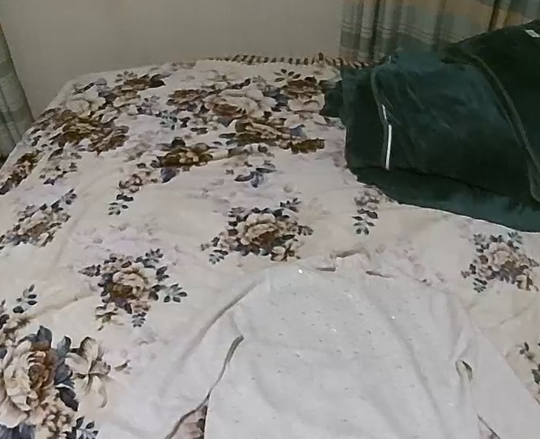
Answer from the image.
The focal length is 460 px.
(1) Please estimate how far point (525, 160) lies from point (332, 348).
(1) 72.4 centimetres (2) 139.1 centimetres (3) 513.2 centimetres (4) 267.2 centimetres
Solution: 1
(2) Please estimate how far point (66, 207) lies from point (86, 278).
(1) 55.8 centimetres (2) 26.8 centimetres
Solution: 2
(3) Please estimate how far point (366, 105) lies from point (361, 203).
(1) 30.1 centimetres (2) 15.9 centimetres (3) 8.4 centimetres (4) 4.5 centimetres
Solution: 1
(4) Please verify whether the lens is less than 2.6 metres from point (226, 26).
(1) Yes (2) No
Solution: 1
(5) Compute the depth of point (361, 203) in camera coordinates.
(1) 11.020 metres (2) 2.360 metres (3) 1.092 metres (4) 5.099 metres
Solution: 3
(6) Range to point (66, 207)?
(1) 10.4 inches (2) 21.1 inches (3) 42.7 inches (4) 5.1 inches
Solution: 3
